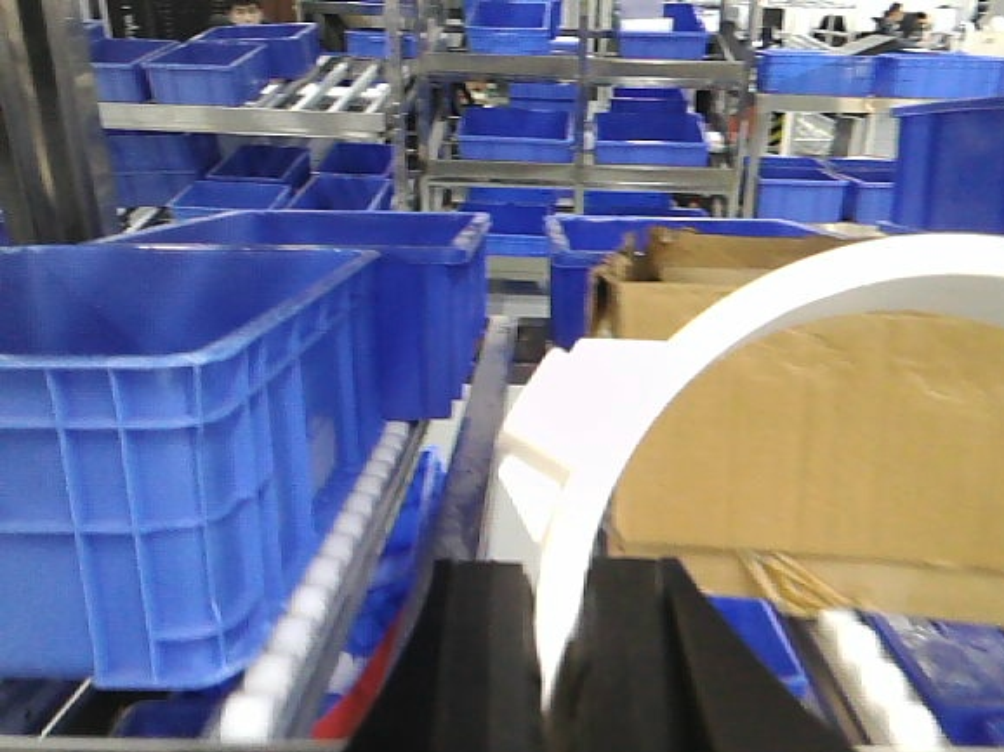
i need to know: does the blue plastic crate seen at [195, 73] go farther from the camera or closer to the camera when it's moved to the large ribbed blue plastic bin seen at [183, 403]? closer
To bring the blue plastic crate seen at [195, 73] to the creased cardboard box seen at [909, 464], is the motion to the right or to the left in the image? right
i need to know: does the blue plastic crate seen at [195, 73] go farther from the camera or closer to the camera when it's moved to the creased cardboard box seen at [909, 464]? closer
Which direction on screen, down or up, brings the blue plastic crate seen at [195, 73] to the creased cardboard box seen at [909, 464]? down
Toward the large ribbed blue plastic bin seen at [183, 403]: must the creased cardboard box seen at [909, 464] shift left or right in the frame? left
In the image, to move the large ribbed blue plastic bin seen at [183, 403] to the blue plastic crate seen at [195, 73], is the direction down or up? up
